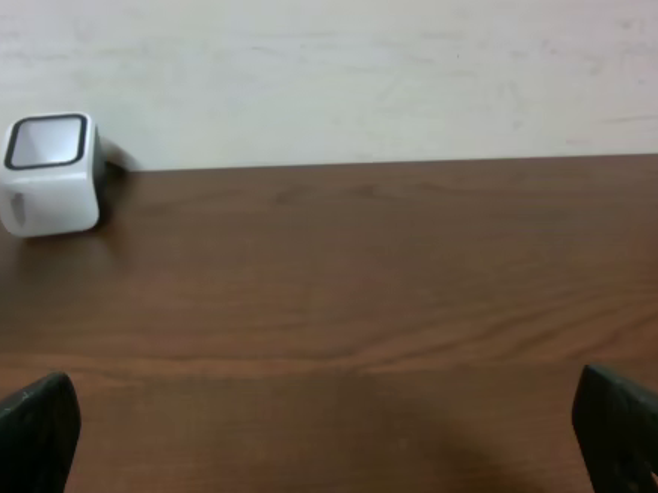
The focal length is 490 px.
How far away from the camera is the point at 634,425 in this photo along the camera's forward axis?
8.0 centimetres

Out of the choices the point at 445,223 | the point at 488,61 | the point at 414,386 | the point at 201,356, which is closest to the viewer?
the point at 414,386

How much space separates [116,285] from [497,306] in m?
0.302

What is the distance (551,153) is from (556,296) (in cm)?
31.3

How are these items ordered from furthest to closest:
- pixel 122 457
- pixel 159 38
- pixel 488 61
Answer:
pixel 488 61, pixel 159 38, pixel 122 457

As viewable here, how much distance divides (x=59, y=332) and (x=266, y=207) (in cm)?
23.3

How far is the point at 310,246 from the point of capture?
17.66 inches

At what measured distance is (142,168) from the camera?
0.599 meters

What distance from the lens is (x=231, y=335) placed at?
13.68 inches

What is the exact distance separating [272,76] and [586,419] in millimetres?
525

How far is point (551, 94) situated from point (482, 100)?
85 mm

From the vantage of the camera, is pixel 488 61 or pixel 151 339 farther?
pixel 488 61

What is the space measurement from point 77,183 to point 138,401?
245 mm

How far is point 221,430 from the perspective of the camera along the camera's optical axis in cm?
27.9

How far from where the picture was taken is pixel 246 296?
38.5 cm

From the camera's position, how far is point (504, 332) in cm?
34.8

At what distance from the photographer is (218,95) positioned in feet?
1.838

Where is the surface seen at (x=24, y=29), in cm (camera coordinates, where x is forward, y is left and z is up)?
(50.8, 32.6, 23.3)

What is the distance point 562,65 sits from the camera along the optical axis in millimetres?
573

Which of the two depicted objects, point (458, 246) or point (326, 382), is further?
point (458, 246)

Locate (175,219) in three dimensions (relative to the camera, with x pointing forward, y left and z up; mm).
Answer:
(493, 156, 28)

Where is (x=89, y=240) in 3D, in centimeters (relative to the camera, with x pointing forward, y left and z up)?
(45.9, 22.7, 0.6)

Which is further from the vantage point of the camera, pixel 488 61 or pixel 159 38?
pixel 488 61
